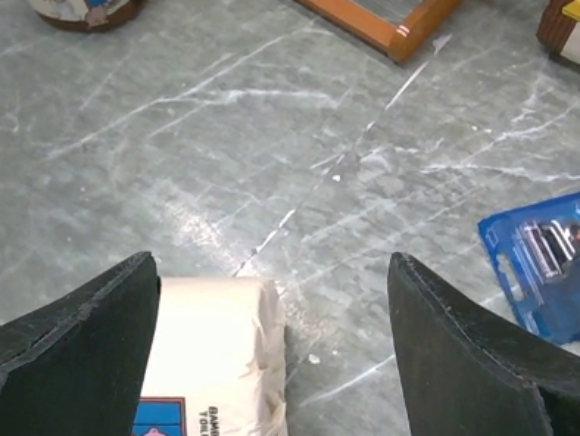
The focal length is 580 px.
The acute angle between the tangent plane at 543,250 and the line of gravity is 75°.
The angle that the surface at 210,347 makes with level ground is 11°.
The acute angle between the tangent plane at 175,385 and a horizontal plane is 11°.
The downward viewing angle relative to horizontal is 67°.
